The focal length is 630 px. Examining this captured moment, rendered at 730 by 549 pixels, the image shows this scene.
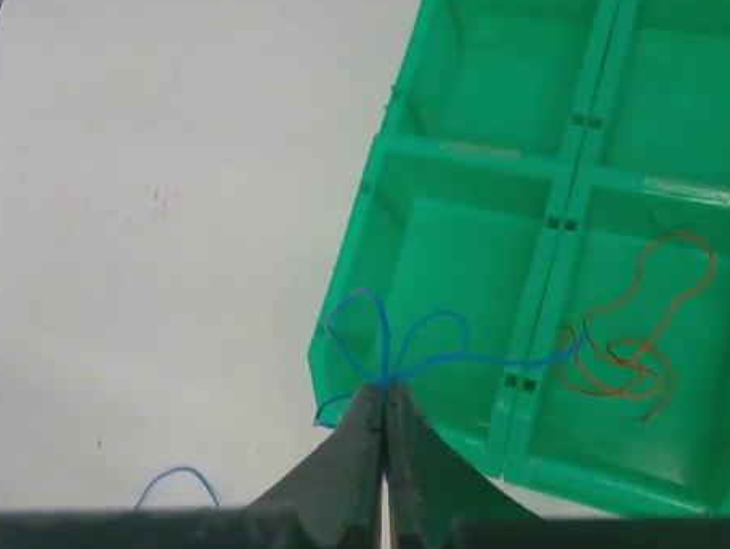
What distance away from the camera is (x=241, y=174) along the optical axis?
1.678 feet

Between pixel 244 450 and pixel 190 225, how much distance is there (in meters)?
0.19

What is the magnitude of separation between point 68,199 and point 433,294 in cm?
34.0

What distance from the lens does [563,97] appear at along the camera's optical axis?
1.451 feet

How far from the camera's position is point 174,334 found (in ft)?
1.59

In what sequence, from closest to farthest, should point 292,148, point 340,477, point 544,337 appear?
point 340,477 < point 544,337 < point 292,148

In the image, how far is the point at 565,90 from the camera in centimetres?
44.3

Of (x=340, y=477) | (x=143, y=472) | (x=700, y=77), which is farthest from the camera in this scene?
(x=143, y=472)

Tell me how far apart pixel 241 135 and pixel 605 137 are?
0.29 metres

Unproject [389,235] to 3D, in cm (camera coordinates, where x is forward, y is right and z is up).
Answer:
(41.5, 1.6, 2.5)

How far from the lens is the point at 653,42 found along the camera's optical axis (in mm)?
437

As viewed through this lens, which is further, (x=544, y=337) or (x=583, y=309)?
(x=583, y=309)

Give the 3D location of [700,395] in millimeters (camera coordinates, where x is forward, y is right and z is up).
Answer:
(358, 200, -72)

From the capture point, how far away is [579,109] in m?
0.36

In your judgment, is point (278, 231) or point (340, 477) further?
point (278, 231)

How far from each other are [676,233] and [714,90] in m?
0.12

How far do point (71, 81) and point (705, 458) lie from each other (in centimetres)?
60.2

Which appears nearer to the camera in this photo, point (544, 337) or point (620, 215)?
point (544, 337)

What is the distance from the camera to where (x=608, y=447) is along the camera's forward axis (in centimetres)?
36.6

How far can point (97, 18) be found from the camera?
0.61 metres

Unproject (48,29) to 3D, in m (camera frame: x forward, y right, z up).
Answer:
(0.628, -0.303, 0.234)

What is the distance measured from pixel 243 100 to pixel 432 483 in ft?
1.62

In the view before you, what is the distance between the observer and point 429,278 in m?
0.43
